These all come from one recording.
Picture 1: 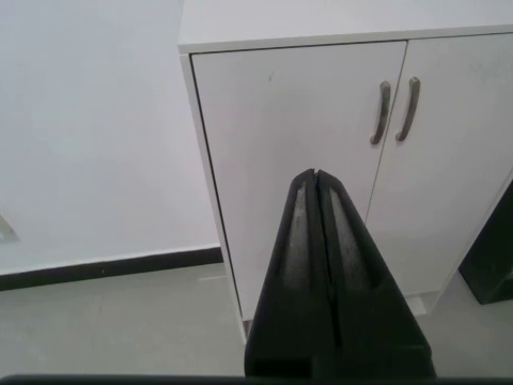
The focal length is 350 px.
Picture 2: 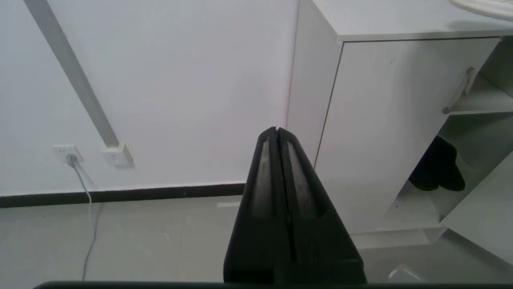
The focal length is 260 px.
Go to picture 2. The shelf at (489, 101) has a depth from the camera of 59 centimetres.
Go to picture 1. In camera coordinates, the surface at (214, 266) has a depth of 103 centimetres.
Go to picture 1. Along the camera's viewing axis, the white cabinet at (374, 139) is 45 centimetres out.
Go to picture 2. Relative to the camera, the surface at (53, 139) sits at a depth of 80 centimetres.
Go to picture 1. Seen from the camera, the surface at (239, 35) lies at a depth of 36 centimetres.
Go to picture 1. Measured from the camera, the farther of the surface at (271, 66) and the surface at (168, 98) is the surface at (168, 98).
